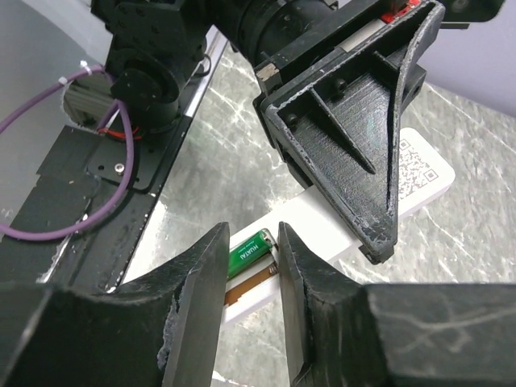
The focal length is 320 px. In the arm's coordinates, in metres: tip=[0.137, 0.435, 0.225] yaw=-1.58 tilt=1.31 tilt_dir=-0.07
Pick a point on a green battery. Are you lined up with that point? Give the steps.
Green battery: pixel (259, 245)
Where the gripper would land if lowered straight down: (250, 234)
Error right in the image ≈ 0.004 m
Error up in the image ≈ -0.006 m
Image right, in the arm's axes = (cos(yaw), sin(yaw)) = (cos(-1.58), sin(-1.58)) = (-0.009, -1.000)
Image up, in the arm's axes = (-sin(yaw), cos(yaw)) = (1.000, -0.009)
Move = error right · image right + error up · image up = 0.004 · (-0.009, -1.000) + (-0.006) · (1.000, -0.009) = (-0.006, -0.004) m
Target = tip + move = (0.137, 0.435) + (-0.006, -0.004) = (0.131, 0.431) m
Distance to move = √((-0.006)² + (-0.004)²) = 0.007 m
Lined up (within 0.02 m)? 0.007 < 0.02, so yes
